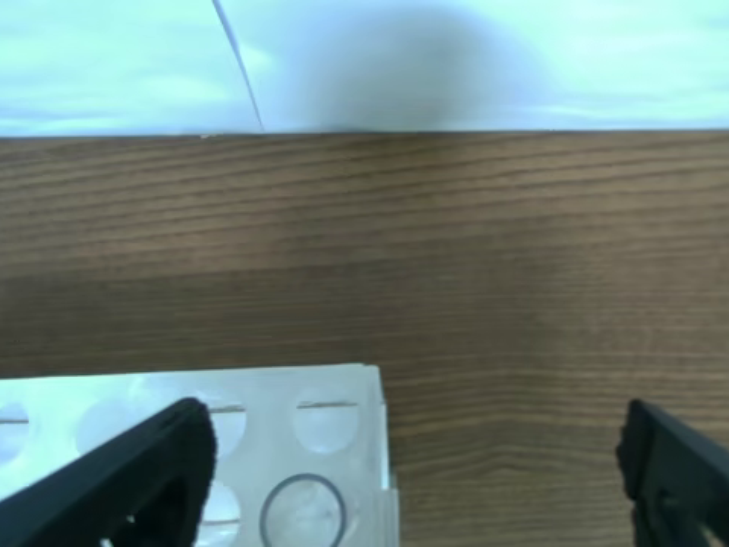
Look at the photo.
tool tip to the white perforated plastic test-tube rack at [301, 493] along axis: 1.1 cm
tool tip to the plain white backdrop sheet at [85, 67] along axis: 17.2 cm
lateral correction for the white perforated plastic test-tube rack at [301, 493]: left
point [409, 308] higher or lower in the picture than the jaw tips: higher
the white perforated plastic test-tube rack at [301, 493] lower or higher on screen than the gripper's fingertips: lower
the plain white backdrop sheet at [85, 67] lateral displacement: left 16.8 cm
